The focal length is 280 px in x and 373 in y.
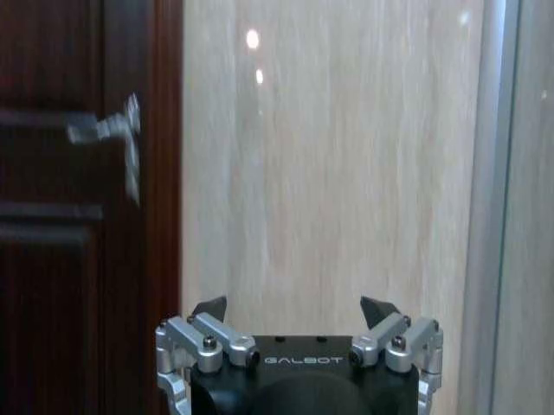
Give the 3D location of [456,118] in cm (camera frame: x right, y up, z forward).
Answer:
(32.3, 12.6, 51.8)

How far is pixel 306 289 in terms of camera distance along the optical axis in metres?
0.507

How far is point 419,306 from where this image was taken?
1.762ft

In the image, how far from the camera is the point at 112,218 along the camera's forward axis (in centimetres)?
54.8

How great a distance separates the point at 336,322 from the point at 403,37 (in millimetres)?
401

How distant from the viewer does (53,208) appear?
544 mm

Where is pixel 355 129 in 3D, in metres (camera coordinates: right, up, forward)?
(0.134, 0.109, 0.508)

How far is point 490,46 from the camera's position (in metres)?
0.500

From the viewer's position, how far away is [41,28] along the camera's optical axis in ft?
1.734

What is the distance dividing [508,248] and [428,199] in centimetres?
13.3

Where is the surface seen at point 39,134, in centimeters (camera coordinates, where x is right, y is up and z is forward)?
(-45.3, 10.6, 53.0)

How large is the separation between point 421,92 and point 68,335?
0.751 meters

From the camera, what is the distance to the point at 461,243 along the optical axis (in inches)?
20.76

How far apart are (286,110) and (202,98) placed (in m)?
0.143

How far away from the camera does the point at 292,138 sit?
49.8 centimetres

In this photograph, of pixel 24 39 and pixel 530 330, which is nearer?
pixel 530 330

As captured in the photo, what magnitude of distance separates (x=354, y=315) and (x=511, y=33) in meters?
0.447

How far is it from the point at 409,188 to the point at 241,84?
0.339 m

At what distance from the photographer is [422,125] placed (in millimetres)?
519

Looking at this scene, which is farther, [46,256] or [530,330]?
[46,256]
